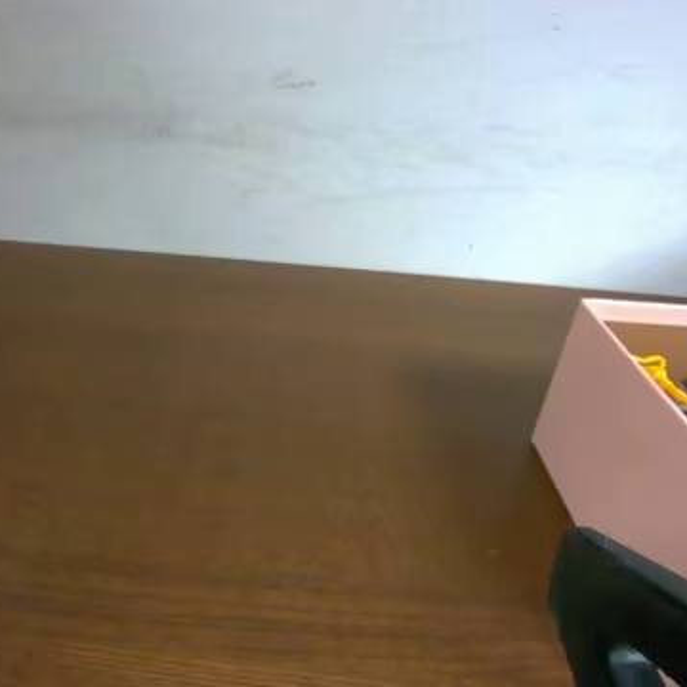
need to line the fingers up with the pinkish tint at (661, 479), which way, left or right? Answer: right
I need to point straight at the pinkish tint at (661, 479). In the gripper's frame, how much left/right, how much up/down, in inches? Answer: 6.7 right and 3.8 down
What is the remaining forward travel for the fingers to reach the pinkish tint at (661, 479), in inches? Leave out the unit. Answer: 5.6
